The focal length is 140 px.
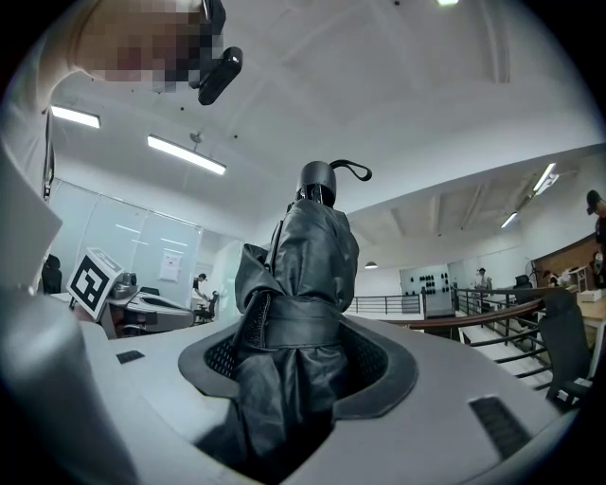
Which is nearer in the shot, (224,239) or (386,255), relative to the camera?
(224,239)

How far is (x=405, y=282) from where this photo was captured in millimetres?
6532

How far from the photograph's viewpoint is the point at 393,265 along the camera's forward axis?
615.5 cm

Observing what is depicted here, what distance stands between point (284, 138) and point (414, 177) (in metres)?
2.20

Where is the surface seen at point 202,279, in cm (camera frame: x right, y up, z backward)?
(-311.3, -114.6, -388.2)

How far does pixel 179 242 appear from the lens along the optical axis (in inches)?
89.01

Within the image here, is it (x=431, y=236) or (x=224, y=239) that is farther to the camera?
(x=431, y=236)

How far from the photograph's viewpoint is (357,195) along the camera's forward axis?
1.69 metres

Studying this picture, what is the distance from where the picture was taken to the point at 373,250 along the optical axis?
273.84 inches

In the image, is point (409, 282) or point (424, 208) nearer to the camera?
point (424, 208)

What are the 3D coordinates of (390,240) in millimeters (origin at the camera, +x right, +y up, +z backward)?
(4433, 159, -6467)

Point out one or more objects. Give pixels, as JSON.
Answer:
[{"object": "umbrella", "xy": [303, 257]}]

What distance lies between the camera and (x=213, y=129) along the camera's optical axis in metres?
1.92

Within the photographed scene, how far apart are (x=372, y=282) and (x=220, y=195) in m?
7.51

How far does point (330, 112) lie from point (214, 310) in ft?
18.18

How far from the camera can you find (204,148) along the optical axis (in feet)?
7.32

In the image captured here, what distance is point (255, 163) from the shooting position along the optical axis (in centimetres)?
269.1

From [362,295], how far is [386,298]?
1312 millimetres
